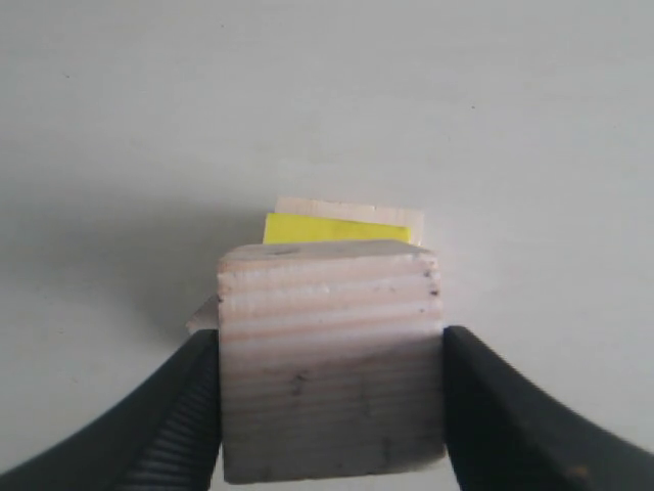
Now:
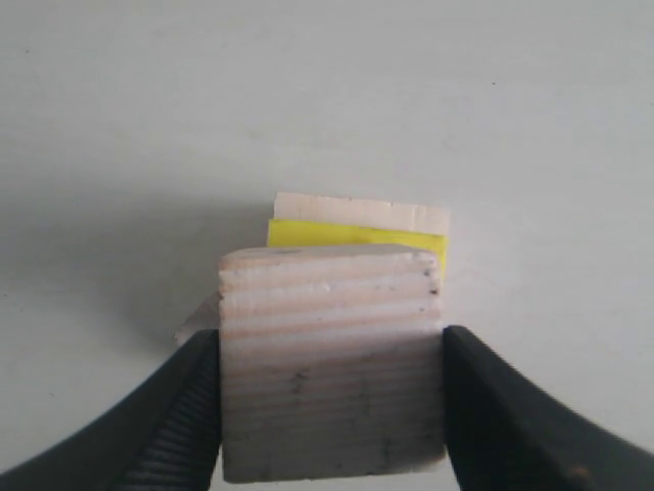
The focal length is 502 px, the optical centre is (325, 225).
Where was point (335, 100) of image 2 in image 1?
[332, 119]
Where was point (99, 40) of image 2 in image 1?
[126, 64]
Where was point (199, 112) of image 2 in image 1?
[212, 127]
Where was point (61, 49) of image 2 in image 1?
[93, 71]
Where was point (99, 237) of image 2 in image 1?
[120, 237]
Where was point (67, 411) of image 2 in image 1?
[87, 393]
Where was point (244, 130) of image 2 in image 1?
[252, 144]
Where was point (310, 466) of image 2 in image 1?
on the gripper
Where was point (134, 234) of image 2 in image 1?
[151, 235]
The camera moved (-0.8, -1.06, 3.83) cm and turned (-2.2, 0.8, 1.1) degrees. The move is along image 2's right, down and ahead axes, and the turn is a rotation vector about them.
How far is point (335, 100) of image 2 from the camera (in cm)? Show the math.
In image 1: (332, 119)
Lens distortion: small
Corrected for the turn = (332, 119) rotated by (2.2, -0.8, -1.1) degrees = (323, 99)
Parallax in x = 323 - 335 = -12 px
Pixels from centre = 323 - 325 = -2 px
Depth = (focal length * move right - pixels from centre * move ahead) / parallax = (502 * (-0.8) - (-2) * 3.83) / (-12) = (-401.6 - (-7.66)) / (-12) = -393.94 / (-12) = 32.8 cm
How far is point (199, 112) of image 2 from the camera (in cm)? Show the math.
In image 1: (212, 127)
Lens distortion: small
Corrected for the turn = (212, 127) rotated by (2.2, -0.8, -1.1) degrees = (202, 109)
Parallax in x = 202 - 199 = 3 px, too small to triangulate
Estimated depth ≈ 32.7 cm
